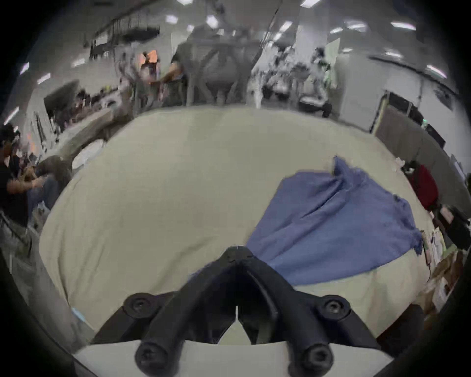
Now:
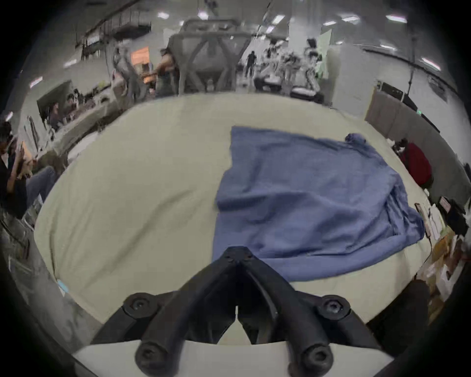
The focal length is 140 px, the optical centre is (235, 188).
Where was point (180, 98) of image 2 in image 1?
[189, 110]
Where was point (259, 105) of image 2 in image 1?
[272, 125]
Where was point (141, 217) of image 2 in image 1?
[157, 265]
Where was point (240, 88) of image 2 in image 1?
[249, 96]
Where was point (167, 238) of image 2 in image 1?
hidden
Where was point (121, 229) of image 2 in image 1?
[136, 274]
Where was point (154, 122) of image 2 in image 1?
[162, 140]
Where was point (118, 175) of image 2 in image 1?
[126, 208]
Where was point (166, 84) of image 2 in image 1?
[174, 92]
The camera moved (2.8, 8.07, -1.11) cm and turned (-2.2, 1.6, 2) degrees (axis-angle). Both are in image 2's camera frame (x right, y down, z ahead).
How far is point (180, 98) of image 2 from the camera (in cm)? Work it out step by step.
Same point in image 1: (189, 110)
Lens distortion: too large to triangulate
Estimated depth ~ 73.5 cm
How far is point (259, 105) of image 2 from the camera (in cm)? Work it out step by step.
Same point in image 1: (272, 125)
Lens distortion: too large to triangulate
Estimated depth ~ 58.9 cm
